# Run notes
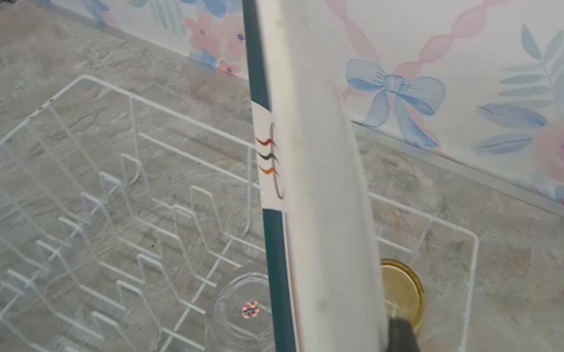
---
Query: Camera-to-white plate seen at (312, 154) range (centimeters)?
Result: The depth at the white plate seen at (312, 154) is 8.2 centimetres.
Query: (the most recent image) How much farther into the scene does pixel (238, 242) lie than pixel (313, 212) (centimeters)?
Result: With pixel (313, 212) set to zero depth, pixel (238, 242) sits at 43.5 centimetres.
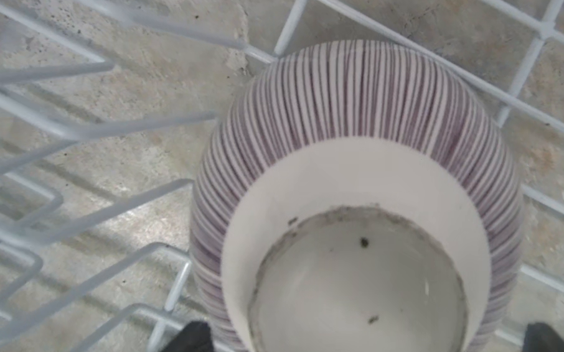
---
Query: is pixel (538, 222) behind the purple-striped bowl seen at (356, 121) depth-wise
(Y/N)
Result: Y.
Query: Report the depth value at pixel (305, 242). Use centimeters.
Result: By my estimate, pixel (305, 242) is 9.7 centimetres from the camera.
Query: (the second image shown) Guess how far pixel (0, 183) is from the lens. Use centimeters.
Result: The z-distance from the camera to pixel (0, 183) is 20.7 centimetres.
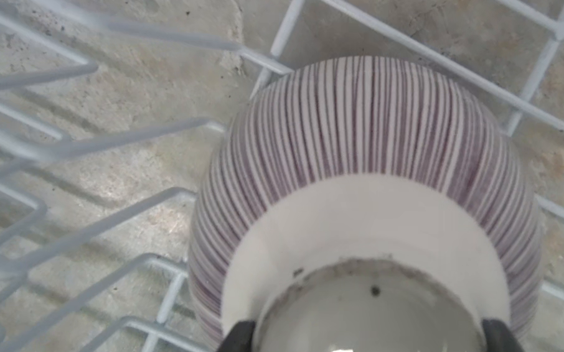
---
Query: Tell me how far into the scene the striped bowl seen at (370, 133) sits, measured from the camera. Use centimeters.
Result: The range from the camera to the striped bowl seen at (370, 133) is 9.9 centimetres.
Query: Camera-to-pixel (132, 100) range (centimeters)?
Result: The z-distance from the camera to pixel (132, 100) is 17.5 centimetres.
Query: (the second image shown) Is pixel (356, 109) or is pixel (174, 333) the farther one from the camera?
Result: Between pixel (174, 333) and pixel (356, 109), the one that lies farther from the camera is pixel (174, 333).
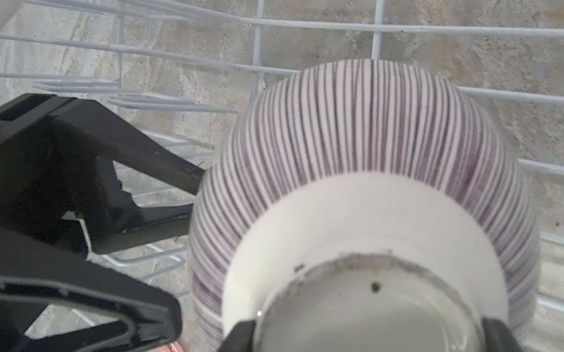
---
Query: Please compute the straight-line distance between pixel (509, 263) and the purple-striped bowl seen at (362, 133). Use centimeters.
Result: From pixel (509, 263) to the purple-striped bowl seen at (362, 133) it is 4.8 centimetres.
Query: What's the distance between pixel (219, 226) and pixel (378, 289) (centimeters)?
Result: The Euclidean distance from pixel (219, 226) to pixel (378, 289) measures 4.6 centimetres.
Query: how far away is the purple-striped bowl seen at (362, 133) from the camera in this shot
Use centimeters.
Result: The purple-striped bowl seen at (362, 133) has a depth from the camera of 9.9 centimetres.
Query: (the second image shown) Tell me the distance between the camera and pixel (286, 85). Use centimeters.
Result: The depth of pixel (286, 85) is 11.5 centimetres.
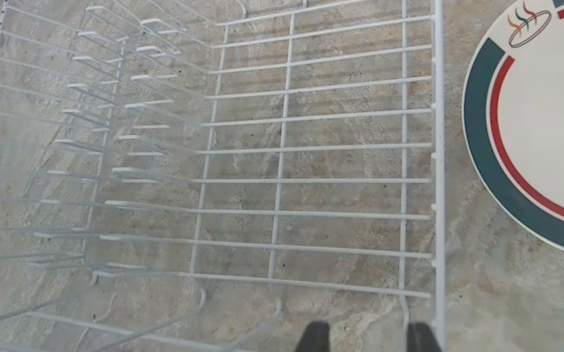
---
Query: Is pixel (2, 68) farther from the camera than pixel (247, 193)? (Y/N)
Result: Y.
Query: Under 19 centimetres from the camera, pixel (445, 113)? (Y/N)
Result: N.
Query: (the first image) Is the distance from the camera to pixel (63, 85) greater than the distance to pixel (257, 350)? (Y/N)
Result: Y.
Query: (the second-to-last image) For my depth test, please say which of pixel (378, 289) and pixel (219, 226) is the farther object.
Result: Ranking pixel (378, 289) and pixel (219, 226) by depth, the farther comes out as pixel (219, 226).
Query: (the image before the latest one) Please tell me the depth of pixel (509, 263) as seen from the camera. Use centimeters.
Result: From the lens, pixel (509, 263) is about 10.0 centimetres away.
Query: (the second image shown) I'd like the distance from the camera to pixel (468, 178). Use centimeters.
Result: The depth of pixel (468, 178) is 10.2 centimetres.
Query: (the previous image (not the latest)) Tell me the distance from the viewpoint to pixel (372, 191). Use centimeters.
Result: The estimated depth of pixel (372, 191) from the camera is 9.5 centimetres.
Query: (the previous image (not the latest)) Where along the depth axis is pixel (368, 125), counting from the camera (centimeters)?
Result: Pixel (368, 125) sits 9.9 centimetres from the camera.
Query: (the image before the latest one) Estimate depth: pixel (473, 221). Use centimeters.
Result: In camera coordinates, pixel (473, 221) has a depth of 9.5 centimetres.
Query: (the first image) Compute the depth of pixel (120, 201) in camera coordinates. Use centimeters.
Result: Along the camera's viewing axis, pixel (120, 201) is 54.7 centimetres out.
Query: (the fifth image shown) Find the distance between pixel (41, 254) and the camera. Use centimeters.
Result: The estimated depth of pixel (41, 254) from the camera is 55.6 centimetres.
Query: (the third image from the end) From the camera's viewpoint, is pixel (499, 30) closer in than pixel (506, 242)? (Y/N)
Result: N.
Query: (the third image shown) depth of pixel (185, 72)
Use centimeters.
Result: The estimated depth of pixel (185, 72) from the camera is 16.7 centimetres.
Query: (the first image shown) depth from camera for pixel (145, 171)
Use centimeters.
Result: The camera is separated from pixel (145, 171) by 57.1 centimetres.
